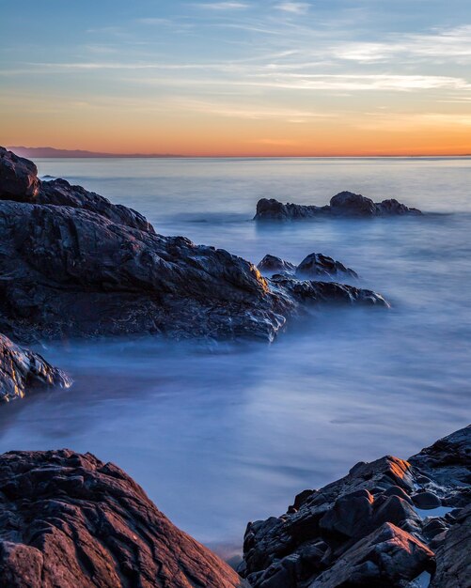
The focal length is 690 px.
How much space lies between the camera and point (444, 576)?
2.85 metres

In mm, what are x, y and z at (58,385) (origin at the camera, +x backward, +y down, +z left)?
(-7918, 1056, 2037)

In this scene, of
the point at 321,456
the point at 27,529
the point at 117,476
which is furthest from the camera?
the point at 321,456

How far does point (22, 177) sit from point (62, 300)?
8.28ft

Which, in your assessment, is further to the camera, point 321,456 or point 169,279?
point 169,279

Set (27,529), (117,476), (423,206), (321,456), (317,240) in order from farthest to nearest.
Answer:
1. (423,206)
2. (317,240)
3. (321,456)
4. (117,476)
5. (27,529)

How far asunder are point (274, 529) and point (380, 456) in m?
2.59

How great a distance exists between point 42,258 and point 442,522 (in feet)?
24.5

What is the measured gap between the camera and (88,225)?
33.4 feet

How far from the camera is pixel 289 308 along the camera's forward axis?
11164mm

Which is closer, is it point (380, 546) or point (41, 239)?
point (380, 546)

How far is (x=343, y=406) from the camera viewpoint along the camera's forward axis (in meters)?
7.89

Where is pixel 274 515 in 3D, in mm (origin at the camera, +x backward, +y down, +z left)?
(-5352, 1725, -300)

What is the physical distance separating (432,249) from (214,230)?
866 centimetres

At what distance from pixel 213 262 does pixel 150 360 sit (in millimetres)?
2025

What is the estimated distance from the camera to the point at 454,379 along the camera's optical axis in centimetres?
903

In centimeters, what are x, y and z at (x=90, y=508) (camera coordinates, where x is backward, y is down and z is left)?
(-310, 97, 65)

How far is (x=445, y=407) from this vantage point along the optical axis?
8000 mm

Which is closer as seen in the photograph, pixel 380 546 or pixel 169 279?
pixel 380 546

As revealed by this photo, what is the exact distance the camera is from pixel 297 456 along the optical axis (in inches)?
255

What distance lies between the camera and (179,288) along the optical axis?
33.0ft

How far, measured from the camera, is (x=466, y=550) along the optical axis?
291cm

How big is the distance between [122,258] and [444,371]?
15.7 ft
